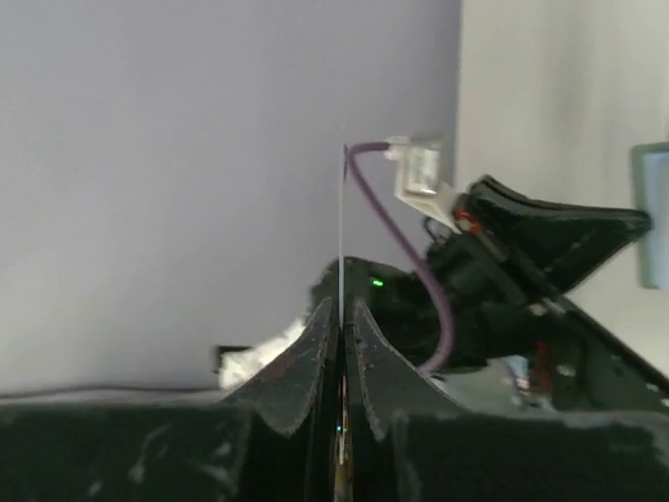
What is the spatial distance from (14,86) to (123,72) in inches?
5.54

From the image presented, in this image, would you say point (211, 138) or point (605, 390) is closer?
point (605, 390)

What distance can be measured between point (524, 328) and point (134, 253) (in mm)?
578

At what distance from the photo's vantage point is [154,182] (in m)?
0.751

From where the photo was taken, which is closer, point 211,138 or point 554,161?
point 554,161

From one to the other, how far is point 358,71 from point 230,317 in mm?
449

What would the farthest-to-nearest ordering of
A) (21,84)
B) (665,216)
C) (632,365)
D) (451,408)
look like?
1. (21,84)
2. (632,365)
3. (665,216)
4. (451,408)

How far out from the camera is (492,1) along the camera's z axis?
57.4 cm

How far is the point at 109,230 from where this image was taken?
30.25 inches

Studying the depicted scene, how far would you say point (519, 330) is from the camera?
0.539 m

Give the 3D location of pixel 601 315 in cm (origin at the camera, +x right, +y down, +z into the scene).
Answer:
(24.4, 5.9, 44.8)

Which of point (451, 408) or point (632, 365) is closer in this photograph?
point (451, 408)

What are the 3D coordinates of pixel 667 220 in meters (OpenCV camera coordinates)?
(0.231, -0.021, 0.336)

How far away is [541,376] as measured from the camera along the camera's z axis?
54.4cm

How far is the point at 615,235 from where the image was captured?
1.108ft

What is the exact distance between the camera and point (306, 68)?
0.724m

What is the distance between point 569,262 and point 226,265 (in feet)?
1.903

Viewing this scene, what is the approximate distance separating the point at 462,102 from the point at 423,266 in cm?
38.5

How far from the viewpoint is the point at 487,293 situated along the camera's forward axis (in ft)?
1.207

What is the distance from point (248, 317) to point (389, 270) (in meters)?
0.524

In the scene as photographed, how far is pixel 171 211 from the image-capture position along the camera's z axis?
77.1 centimetres

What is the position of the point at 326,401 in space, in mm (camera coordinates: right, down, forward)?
(-1, 23, 76)

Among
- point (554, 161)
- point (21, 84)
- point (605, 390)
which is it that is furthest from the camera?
point (21, 84)
